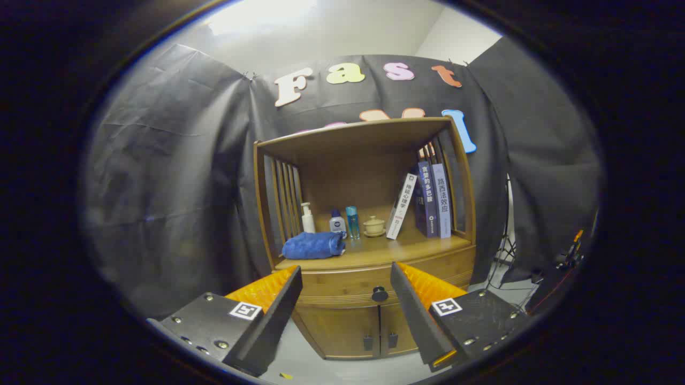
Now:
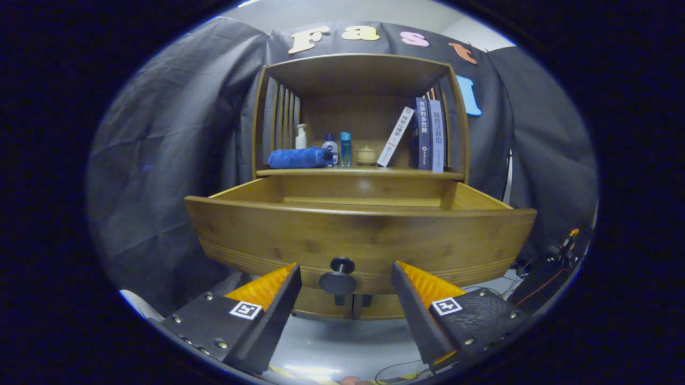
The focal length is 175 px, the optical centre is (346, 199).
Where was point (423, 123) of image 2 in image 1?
[427, 192]
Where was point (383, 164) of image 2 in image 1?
[393, 238]
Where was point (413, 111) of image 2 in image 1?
[416, 177]
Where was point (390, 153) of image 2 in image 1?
[398, 225]
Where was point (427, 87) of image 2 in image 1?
[425, 141]
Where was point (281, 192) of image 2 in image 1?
hidden
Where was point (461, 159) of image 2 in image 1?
[469, 227]
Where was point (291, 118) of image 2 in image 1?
[293, 194]
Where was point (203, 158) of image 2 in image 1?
[211, 237]
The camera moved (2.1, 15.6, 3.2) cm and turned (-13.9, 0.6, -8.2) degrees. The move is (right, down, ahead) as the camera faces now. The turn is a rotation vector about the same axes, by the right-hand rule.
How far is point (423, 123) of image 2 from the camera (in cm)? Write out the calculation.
Same point in image 1: (427, 192)
Lens distortion: too large to triangulate
Estimated depth ≈ 45.1 cm
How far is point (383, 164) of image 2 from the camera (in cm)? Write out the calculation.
Same point in image 1: (393, 238)
Lens distortion: too large to triangulate
Estimated depth ≈ 55.4 cm
